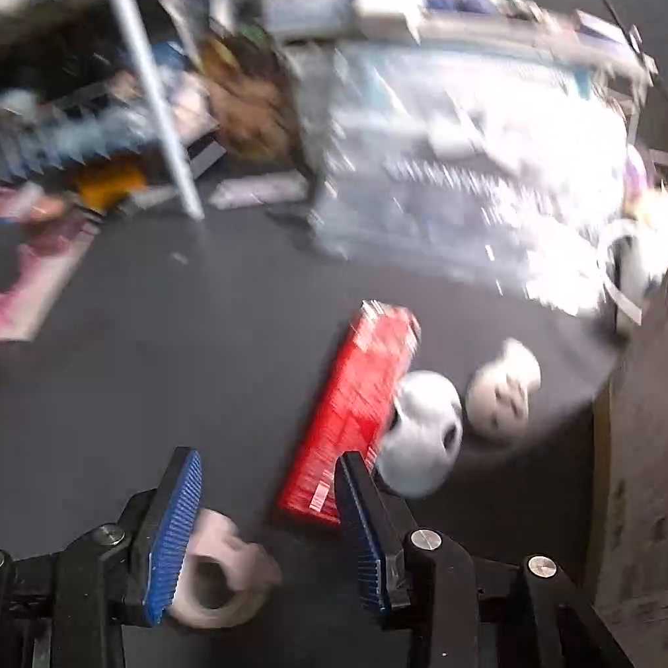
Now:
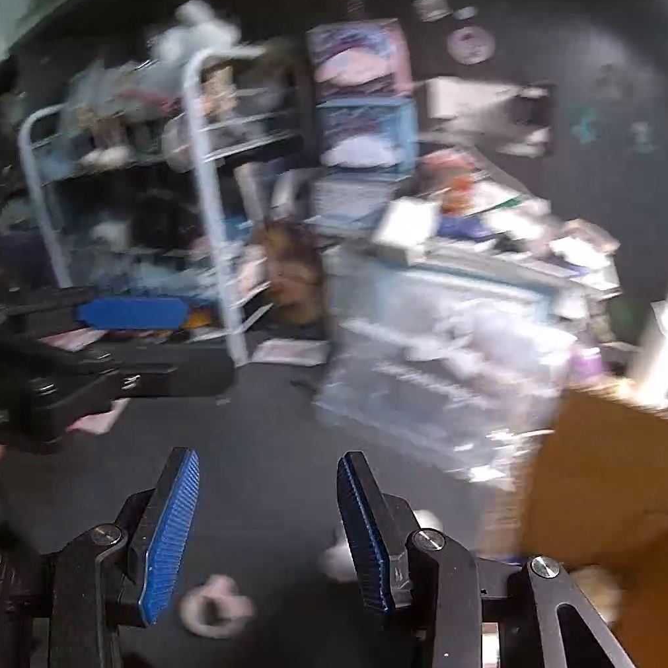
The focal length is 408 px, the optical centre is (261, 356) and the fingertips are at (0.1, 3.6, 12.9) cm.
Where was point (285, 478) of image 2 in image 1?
[287, 337]
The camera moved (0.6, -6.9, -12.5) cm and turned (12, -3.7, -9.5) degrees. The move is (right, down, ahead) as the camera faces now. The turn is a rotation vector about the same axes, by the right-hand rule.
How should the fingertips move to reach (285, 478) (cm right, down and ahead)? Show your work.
Same point in image 1: (287, 337)
Lens distortion: too large to triangulate
Estimated depth ~ 35.7 cm
Right of the camera ~ 2.2 cm
Down from the camera ~ 11.1 cm
Offset = (right, down, depth) - fingertips = (2.2, 11.1, 35.7) - (0.1, 3.6, 12.9) = (2.1, 7.5, 22.8) cm
Between the fingers? no
